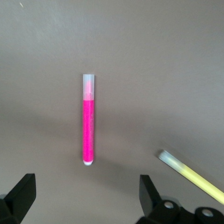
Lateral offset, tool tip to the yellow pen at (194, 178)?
Right by 151 mm.
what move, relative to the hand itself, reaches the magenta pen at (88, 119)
Left by 8 mm, then up by 40 mm, then forward by 99 mm.
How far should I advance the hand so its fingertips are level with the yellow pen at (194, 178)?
99 mm.
